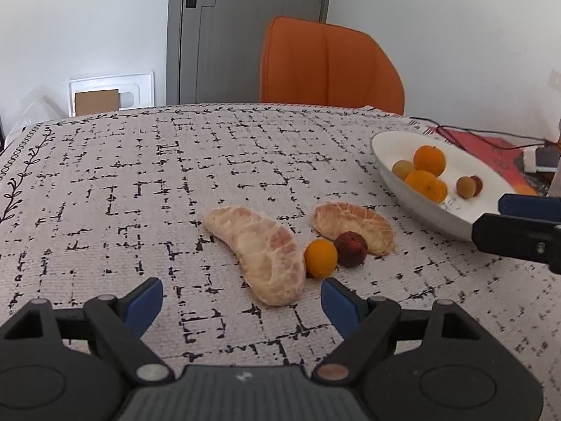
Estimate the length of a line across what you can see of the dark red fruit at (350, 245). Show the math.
Actual span ≈ 2.6 cm
Edge pixels: (347, 231), (356, 266)
Apparent span = √((356 - 347)² + (266 - 231)²) = 36 px
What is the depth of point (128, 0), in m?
1.195
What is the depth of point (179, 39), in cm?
138.7
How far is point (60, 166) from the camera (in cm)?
28.0
